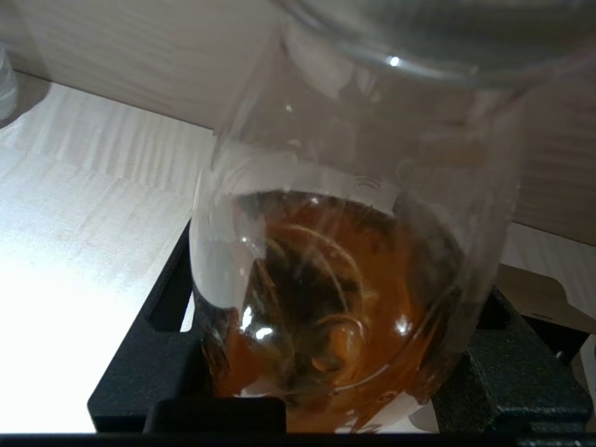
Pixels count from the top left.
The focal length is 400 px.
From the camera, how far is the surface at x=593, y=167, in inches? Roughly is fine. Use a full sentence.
In this image, the depth of the surface at x=593, y=167 is roughly 11 inches.
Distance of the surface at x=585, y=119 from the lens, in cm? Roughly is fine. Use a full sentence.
In this image, the depth of the surface at x=585, y=119 is roughly 26 centimeters.
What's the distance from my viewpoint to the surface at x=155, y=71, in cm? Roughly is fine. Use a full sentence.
The distance between the lens and the surface at x=155, y=71 is 28 centimeters.
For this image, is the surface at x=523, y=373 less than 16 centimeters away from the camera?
Yep
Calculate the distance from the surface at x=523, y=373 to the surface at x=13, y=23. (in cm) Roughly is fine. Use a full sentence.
The real-world distance between the surface at x=523, y=373 and the surface at x=13, y=23 is approximately 34 centimeters.
